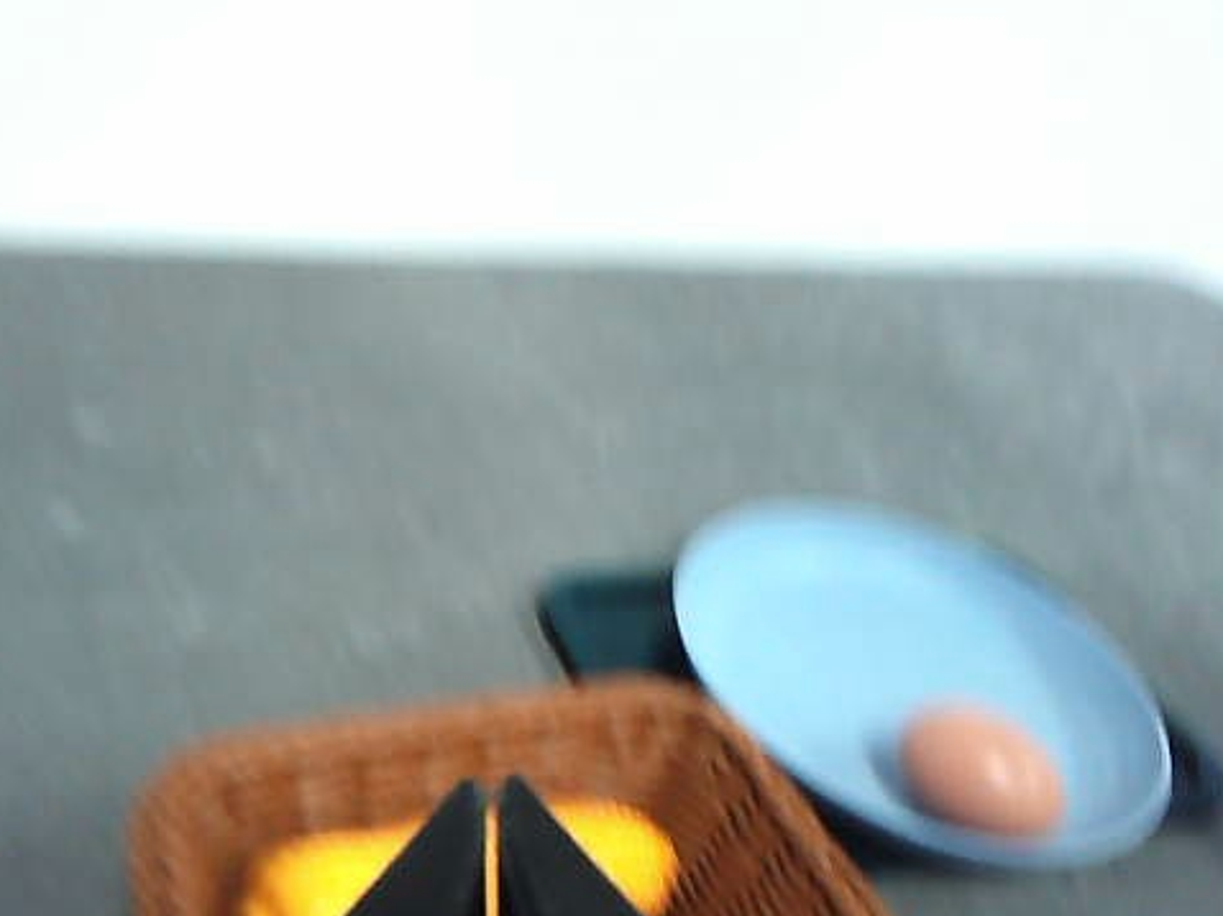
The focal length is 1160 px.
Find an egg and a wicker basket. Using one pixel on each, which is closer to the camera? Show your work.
Egg: at (976, 771), depth ≈ 43.8 cm
Wicker basket: at (776, 914), depth ≈ 35.0 cm
Compare the depths: 35.0 < 43.8
Closer to the camera: wicker basket
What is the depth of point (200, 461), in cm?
55.7
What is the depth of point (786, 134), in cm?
85.4
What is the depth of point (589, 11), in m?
0.739
